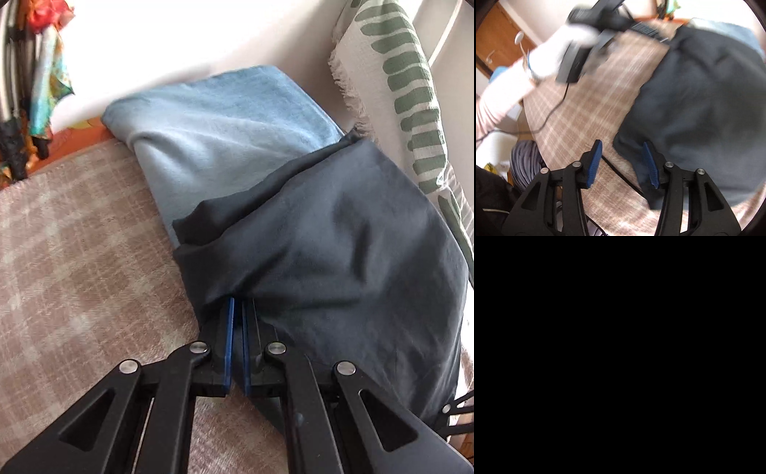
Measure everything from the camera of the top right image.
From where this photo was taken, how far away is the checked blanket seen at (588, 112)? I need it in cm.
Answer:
Roughly 21.9 centimeters.
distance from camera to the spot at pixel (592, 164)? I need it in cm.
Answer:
Around 8.2 centimeters.
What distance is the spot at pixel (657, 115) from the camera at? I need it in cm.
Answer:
The depth is 14.4 centimeters.
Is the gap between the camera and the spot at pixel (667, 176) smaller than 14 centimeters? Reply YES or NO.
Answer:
YES
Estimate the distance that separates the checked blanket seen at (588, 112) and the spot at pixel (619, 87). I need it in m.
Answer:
Around 0.079 meters.
